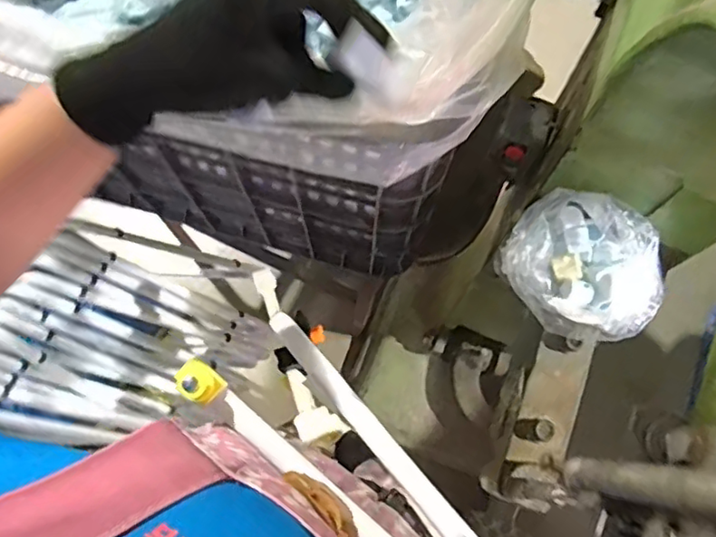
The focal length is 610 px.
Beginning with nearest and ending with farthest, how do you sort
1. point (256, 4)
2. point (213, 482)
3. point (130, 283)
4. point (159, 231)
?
1. point (213, 482)
2. point (256, 4)
3. point (130, 283)
4. point (159, 231)

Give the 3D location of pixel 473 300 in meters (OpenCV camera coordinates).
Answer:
(0.228, 0.063, 1.189)

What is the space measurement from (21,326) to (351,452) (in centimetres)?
50.4

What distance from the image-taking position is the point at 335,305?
5.056ft

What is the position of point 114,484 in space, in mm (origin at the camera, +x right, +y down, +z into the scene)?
(-85, 75, 214)

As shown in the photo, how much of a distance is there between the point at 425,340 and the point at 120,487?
1.087 m

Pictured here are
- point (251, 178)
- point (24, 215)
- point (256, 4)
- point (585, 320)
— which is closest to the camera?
point (256, 4)

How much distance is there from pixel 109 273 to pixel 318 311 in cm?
75.7

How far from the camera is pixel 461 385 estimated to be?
1.250m

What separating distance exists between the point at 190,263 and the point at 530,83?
2.436 ft

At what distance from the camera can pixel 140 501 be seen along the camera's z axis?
0.699ft

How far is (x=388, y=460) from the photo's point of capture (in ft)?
1.332

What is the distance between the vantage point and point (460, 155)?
2.447ft

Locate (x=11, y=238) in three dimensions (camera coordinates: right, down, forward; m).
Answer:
(-0.187, -0.016, 0.332)

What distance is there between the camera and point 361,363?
138.6 centimetres

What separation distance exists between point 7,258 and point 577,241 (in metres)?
0.432

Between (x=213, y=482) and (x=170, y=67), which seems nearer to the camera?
(x=213, y=482)

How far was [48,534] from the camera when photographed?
0.631 feet

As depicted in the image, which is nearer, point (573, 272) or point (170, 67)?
point (170, 67)

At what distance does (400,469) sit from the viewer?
40.0 cm

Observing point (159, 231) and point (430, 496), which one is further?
point (159, 231)

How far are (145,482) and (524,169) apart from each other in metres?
0.500

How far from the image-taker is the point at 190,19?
29.3 centimetres
